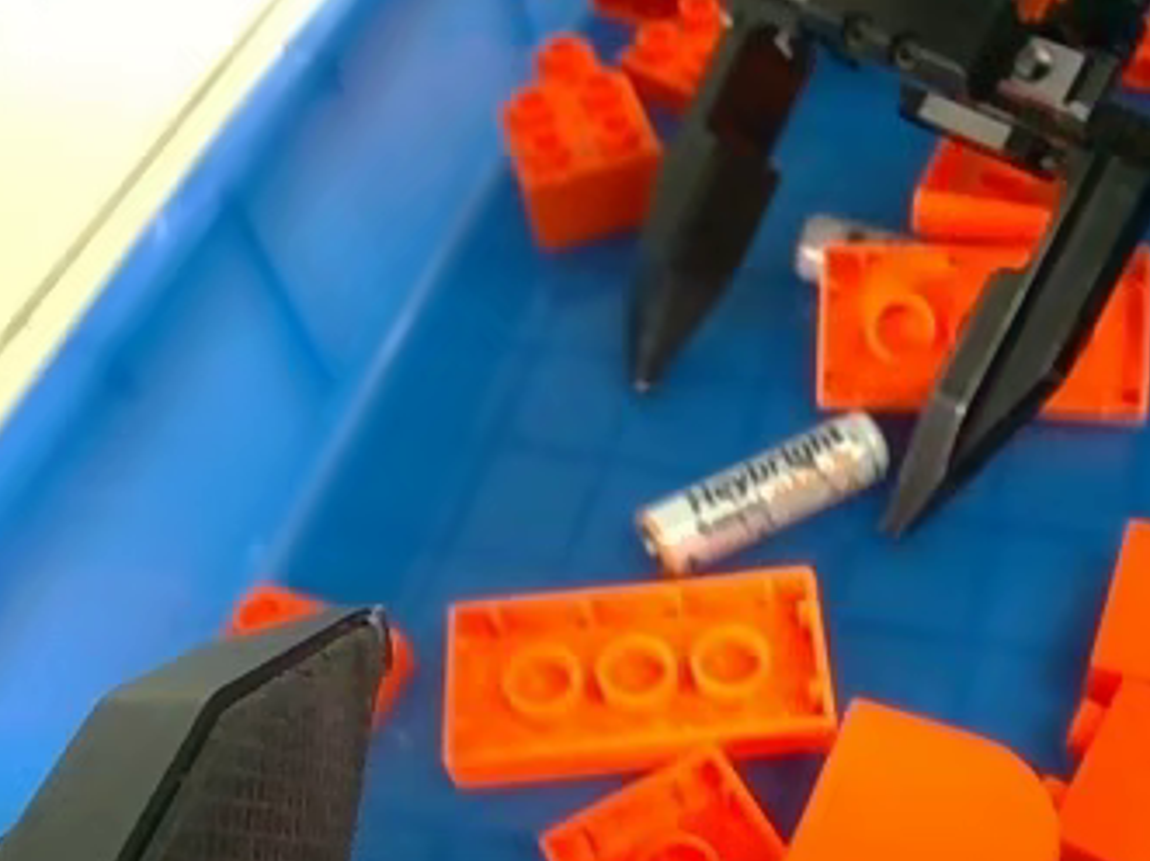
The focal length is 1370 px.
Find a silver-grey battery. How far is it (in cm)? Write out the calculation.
Position in the image: (752, 501)
Edges: (651, 549), (883, 438)
Apparent span = sqrt((883 - 651)^2 + (549 - 438)^2) = 257 px
Real span: about 4.5 cm
Distance = focal length * real span / apparent span = 1370 * 4.5 / 257 = 24.0 cm
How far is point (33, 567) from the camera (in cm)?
19.3
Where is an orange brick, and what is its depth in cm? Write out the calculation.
Position in the image: (606, 682)
Edges: (446, 698), (826, 656)
Apparent span = sqrt((826 - 446)^2 + (698 - 656)^2) = 382 px
Real span: about 6.0 cm
Distance = focal length * real span / apparent span = 1370 * 6.0 / 382 = 21.5 cm
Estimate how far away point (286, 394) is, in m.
0.244
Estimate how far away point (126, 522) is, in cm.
21.0
